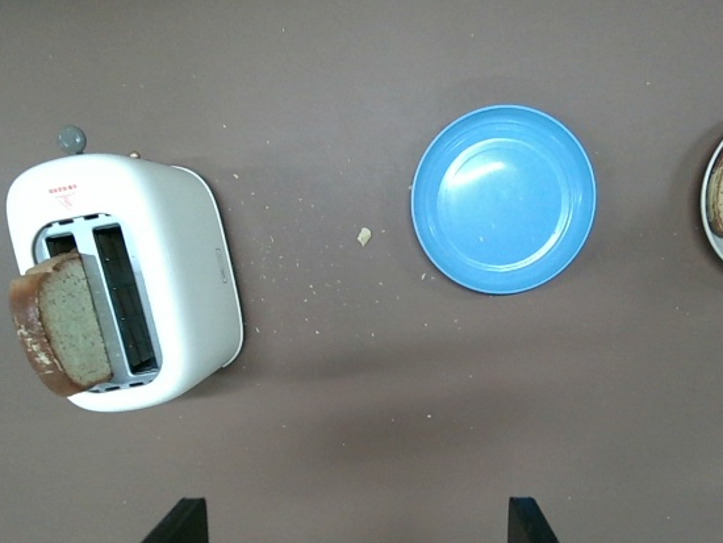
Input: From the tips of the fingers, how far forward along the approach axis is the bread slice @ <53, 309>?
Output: 22.1 centimetres
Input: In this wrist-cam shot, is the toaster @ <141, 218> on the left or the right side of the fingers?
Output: left
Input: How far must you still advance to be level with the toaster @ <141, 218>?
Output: 26.8 centimetres
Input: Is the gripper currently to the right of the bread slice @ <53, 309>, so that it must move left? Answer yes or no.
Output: yes
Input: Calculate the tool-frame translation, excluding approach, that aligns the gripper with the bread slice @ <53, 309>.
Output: 24.5 centimetres to the left, 4.8 centimetres up
